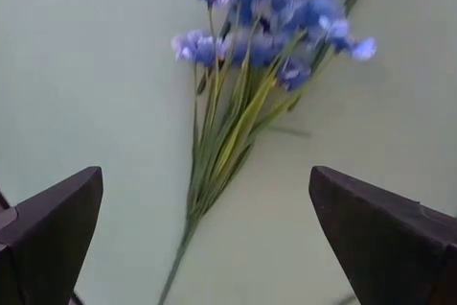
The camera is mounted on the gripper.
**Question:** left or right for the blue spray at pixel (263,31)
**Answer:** Right

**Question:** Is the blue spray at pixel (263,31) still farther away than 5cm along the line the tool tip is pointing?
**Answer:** Yes

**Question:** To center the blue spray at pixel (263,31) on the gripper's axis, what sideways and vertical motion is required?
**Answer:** 4.0cm to the right / 4.5cm up

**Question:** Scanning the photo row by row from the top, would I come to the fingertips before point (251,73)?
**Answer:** No

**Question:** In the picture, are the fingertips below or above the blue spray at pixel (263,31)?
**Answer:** Below

